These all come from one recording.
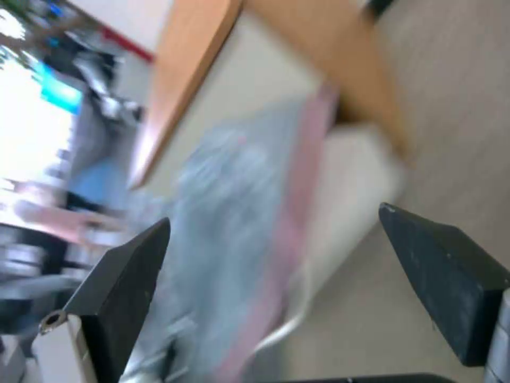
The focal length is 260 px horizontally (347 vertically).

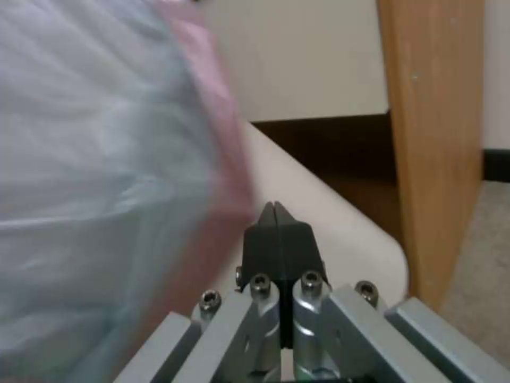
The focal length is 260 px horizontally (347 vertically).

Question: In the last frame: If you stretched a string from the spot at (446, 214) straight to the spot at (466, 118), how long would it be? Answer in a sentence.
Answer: The actual distance between the spot at (446, 214) and the spot at (466, 118) is close to 0.129m.

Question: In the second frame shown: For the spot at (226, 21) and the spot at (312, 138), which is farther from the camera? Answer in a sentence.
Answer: In terms of distance to the camera, between the spot at (226, 21) and the spot at (312, 138) the larger belongs to the spot at (312, 138).

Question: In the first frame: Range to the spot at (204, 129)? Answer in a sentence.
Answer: Measured from the camera, the spot at (204, 129) is 0.447m away.

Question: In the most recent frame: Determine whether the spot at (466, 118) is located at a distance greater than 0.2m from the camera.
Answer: Yes

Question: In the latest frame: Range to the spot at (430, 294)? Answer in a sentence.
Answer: From the lens, the spot at (430, 294) is about 0.361m away.

